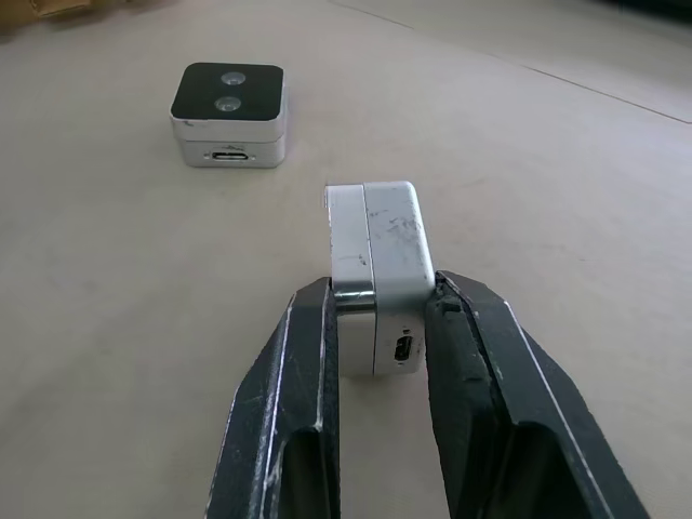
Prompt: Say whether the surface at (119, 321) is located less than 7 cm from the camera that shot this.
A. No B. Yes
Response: A

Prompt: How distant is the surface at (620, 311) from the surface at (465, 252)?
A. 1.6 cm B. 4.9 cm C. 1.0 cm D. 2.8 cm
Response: B

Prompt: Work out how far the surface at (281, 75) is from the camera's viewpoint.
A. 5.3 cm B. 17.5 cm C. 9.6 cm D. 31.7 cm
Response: B

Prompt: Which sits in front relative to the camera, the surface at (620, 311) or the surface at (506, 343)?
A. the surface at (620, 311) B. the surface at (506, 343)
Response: B

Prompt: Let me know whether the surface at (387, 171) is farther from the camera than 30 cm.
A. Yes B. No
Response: B

